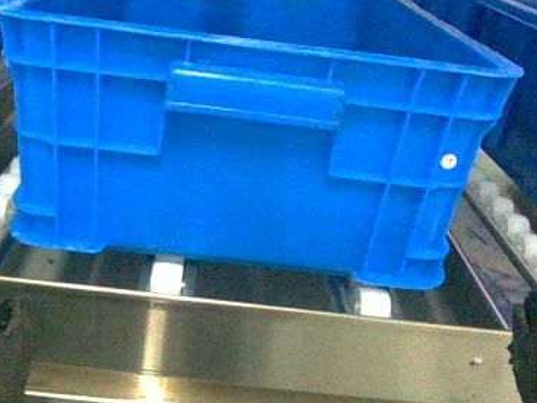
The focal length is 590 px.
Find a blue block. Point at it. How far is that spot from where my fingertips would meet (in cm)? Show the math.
Where the fingertips would meet: at (265, 328), depth ≈ 10.1 cm
Blue block: at (219, 107), depth ≈ 33.4 cm
Ahead = object depth − fingertip depth = 33.4 − 10.1 = 23.3 cm
Right of the fingertips ≈ -0.6 cm
Down from the fingertips ≈ -7.4 cm
Straight-line distance = √(ahead² + right² + down²) = √(23.3² + (-0.6)² + (-7.4)²) = 24.5 cm
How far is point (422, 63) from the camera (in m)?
0.335
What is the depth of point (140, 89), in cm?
35.0
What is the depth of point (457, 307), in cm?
42.1
